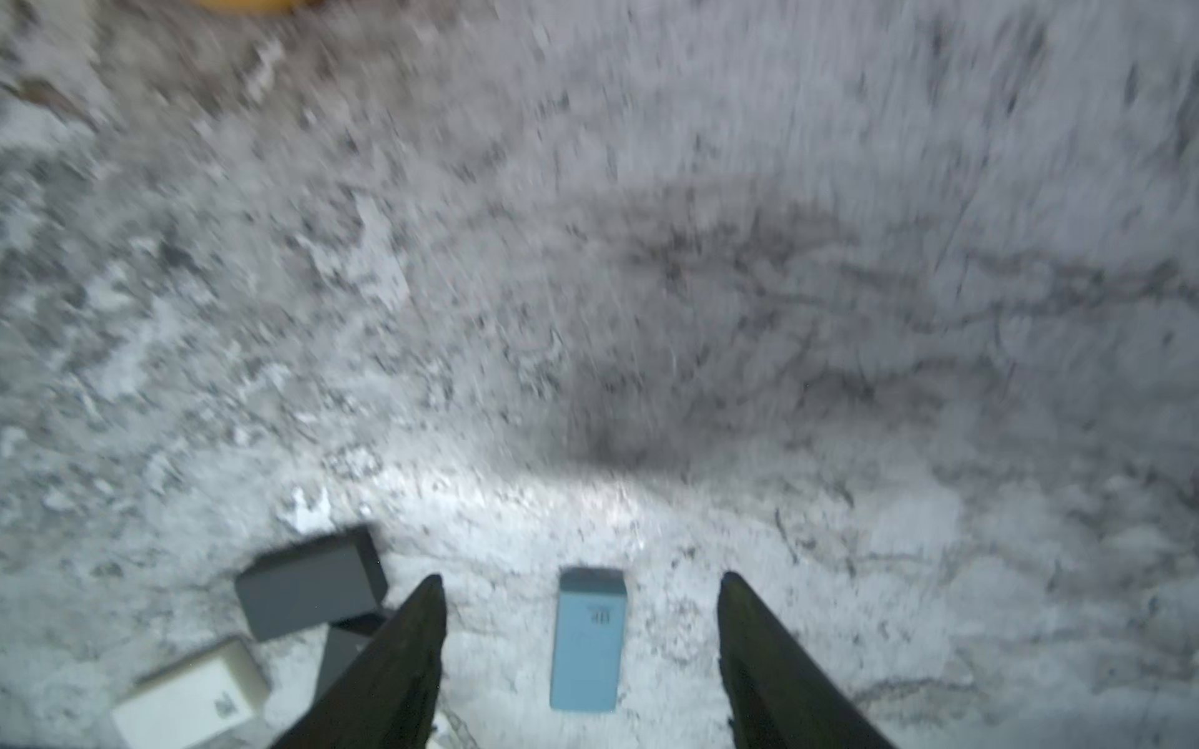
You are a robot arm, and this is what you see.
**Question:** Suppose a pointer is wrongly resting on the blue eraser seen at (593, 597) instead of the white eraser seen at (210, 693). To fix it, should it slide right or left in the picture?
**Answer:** left

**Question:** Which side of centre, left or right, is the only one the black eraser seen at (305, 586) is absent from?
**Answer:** right

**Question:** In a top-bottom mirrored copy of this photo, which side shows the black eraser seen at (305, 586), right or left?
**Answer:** left

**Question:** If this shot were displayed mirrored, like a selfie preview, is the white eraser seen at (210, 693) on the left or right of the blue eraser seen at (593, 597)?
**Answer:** right

